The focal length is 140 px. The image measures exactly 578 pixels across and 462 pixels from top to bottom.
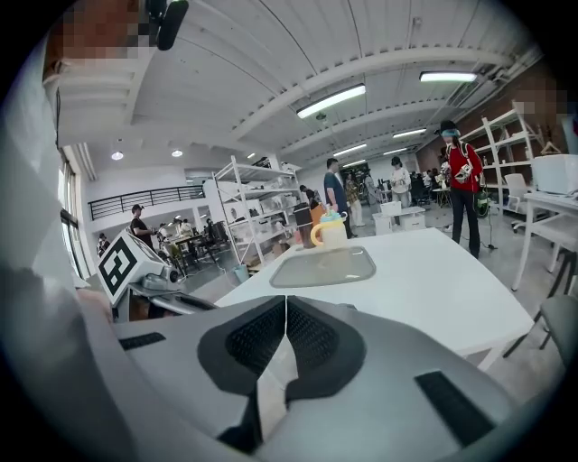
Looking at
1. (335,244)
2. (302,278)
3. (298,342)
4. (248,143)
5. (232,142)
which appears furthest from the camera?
(248,143)

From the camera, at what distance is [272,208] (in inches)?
111.23

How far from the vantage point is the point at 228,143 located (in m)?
2.499

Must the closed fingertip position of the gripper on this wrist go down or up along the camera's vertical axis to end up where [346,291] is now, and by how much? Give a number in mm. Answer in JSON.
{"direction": "down", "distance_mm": 120}

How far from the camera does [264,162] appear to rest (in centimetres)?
448.0

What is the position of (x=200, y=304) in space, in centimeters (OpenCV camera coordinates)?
(-12.0, 10.3, 15.3)

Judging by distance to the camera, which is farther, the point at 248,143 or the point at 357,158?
the point at 357,158

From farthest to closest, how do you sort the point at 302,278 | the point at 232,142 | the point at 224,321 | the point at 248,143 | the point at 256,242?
the point at 248,143 → the point at 232,142 → the point at 256,242 → the point at 302,278 → the point at 224,321

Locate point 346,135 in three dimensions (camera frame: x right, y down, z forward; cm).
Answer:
(183.6, -296.4, 366.3)

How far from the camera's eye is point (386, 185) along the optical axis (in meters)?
4.389

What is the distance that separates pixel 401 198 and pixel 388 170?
312.7 cm

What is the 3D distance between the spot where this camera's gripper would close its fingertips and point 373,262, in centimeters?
44.1

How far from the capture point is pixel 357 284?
1.156 feet

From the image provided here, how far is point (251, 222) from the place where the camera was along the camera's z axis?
204.6 centimetres

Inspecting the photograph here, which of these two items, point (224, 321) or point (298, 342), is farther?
point (298, 342)

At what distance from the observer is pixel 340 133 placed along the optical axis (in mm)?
3515

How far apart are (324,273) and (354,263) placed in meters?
0.115

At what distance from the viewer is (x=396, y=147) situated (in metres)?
4.044

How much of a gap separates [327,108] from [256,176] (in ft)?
7.175

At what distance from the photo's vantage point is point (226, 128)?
230.5 centimetres

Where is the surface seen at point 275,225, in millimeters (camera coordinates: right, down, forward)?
(-261, -75, 2635)

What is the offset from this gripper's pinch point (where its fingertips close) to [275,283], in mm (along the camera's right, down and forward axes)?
(-39, 148, 373)

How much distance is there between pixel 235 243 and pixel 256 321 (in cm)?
253.1

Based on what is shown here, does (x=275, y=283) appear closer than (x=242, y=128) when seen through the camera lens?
Yes

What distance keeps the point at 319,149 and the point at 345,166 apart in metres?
1.323

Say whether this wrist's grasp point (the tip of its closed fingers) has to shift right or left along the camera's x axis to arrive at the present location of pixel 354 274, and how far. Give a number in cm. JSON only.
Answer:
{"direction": "right", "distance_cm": 21.3}

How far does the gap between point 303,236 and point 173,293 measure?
2.201ft
